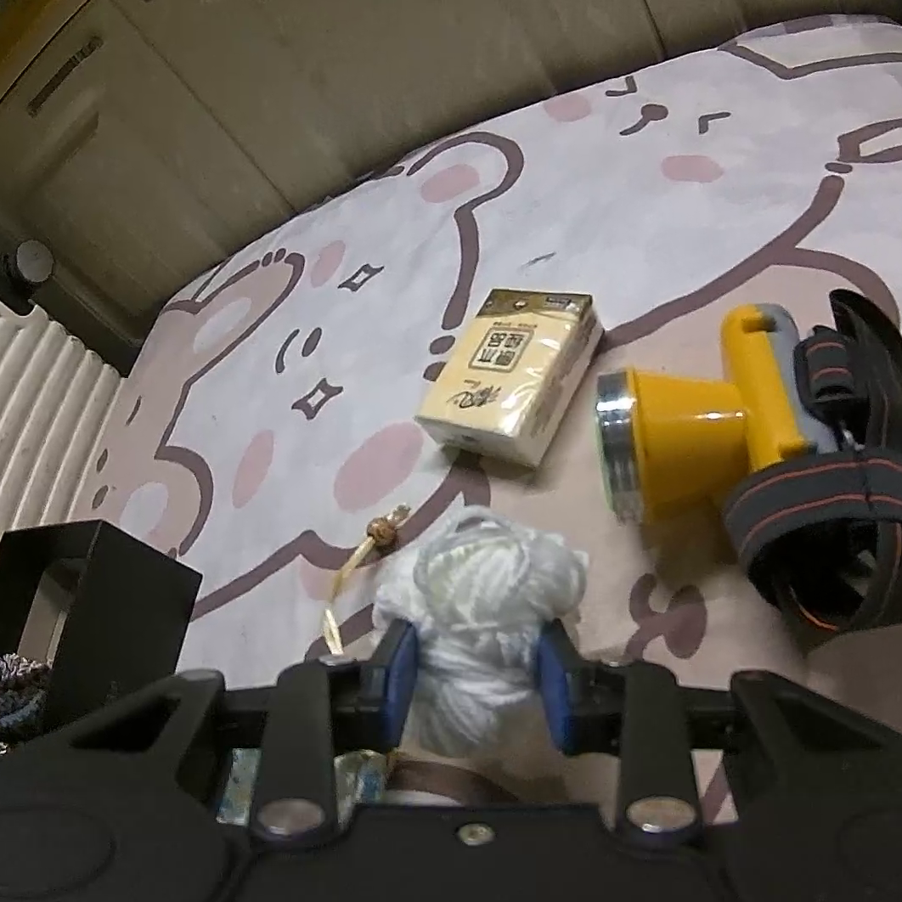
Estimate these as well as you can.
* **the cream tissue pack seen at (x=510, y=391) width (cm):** 5.6
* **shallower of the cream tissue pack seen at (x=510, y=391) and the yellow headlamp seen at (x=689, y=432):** yellow headlamp
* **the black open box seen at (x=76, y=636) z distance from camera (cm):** 24.8
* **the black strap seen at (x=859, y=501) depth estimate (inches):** 5.2
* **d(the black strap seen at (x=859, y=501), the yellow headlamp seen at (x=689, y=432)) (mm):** 55
